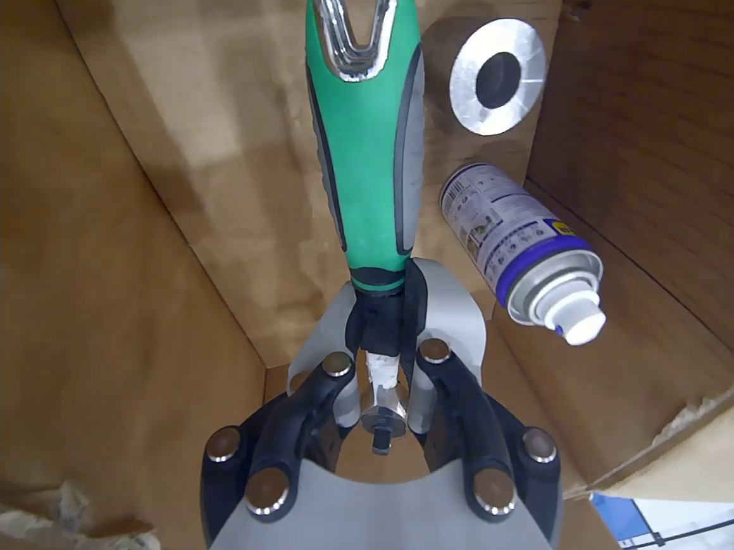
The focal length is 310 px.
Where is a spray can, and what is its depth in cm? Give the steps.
Location: (525, 239)
Edge pixels: (493, 291), (557, 217)
Span in the image = √((557 − 493)² + (291 − 217)²) = 98 px
True span ≈ 4.5 cm
Depth = focal length × true span / span in the image = 310 × 4.5 / 98 = 14.2 cm
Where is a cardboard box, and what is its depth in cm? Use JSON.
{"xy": [664, 93], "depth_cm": 10.1}
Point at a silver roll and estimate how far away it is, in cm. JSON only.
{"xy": [497, 79], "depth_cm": 11.8}
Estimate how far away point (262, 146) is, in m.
0.158
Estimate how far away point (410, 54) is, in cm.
6.9
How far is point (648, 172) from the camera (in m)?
0.115
